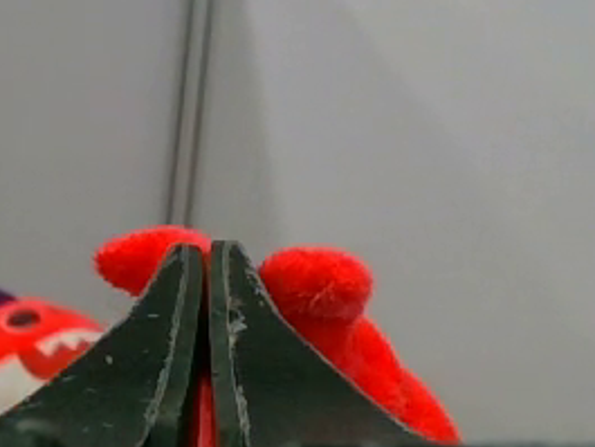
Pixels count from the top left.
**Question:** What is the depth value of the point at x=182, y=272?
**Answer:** approximately 12.5 cm

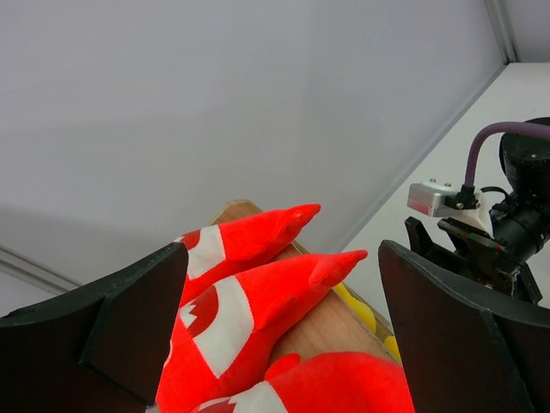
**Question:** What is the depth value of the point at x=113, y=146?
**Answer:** approximately 63.2 cm

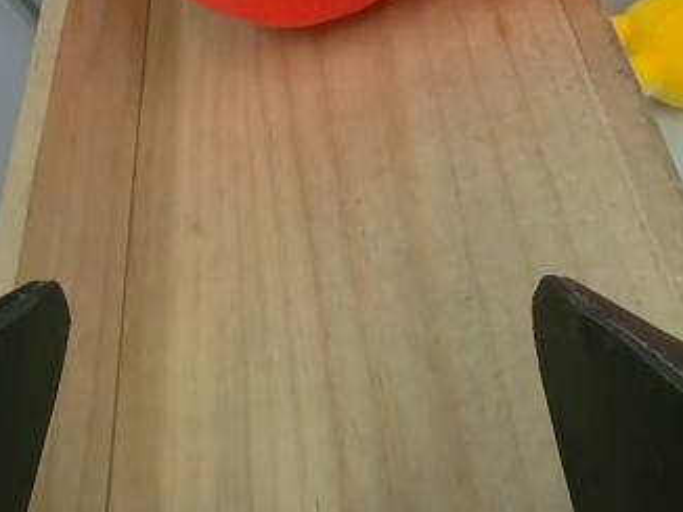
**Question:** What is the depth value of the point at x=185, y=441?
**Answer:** approximately 24.9 cm

